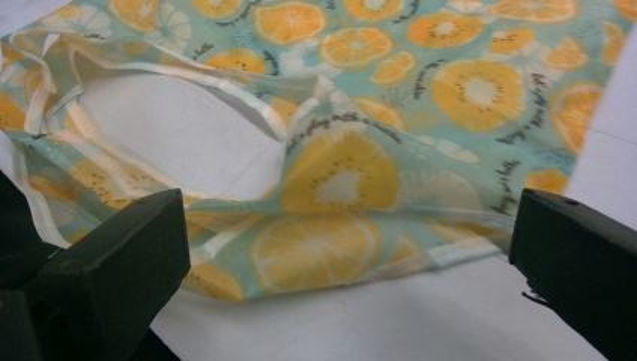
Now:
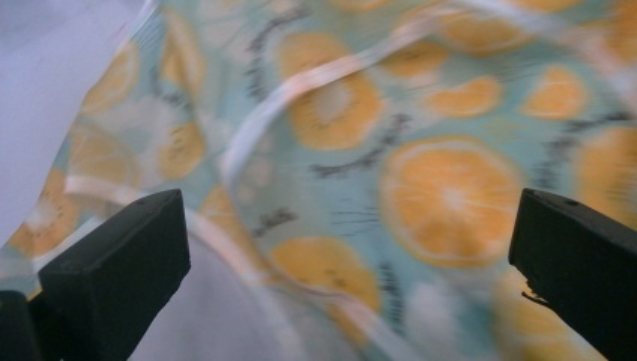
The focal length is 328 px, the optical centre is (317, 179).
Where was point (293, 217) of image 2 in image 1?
[212, 46]
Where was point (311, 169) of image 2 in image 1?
[216, 28]
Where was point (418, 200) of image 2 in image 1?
[274, 23]
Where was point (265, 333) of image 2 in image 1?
[208, 92]
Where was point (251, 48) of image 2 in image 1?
out of view
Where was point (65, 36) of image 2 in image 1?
[15, 19]
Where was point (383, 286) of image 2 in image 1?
[266, 59]
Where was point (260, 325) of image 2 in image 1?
[205, 91]
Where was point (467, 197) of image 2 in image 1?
[298, 18]
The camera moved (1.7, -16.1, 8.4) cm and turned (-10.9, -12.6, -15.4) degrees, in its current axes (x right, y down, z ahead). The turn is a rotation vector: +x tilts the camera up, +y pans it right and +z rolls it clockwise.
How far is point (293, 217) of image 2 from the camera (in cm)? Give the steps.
Match in image 1: (212, 46)
Lens distortion: small
Without the rotation = (212, 46) rotated by (10.9, 12.6, 15.4) degrees = (330, -43)
Disparity in y = -43 - 217 = -260 px
Pixels from centre = -43 - 179 = -222 px
Depth = (focal length * move down - pixels from centre * move ahead) / disparity = (328 * (-16.1) - (-222) * 8.4) / (-260) = (-5280.8 - (-1864.8)) / (-260) = -3416 / (-260) = 13.1 cm
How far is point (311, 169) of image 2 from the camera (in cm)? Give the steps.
Match in image 1: (216, 28)
Lens distortion: small
Without the rotation = (216, 28) rotated by (10.9, 12.6, 15.4) degrees = (339, -64)
Disparity in y = -64 - 169 = -233 px
Pixels from centre = -64 - 179 = -243 px
Depth = (focal length * move down - pixels from centre * move ahead) / disparity = (328 * (-16.1) - (-243) * 8.4) / (-233) = (-5280.8 - (-2041.2)) / (-233) = -3239.6 / (-233) = 13.9 cm
